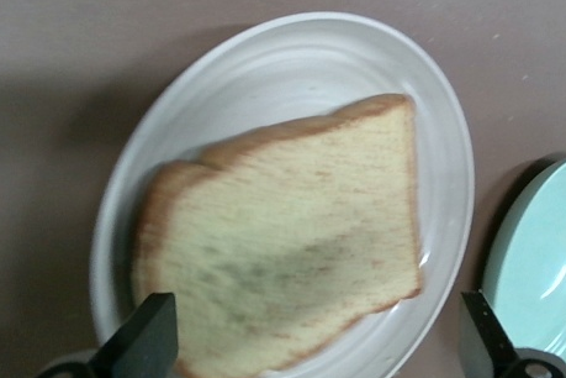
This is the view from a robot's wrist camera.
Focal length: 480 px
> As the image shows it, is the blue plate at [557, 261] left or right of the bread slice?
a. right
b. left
a
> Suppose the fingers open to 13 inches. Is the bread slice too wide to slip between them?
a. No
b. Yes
a
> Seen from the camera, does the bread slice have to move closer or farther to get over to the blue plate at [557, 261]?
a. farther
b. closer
a
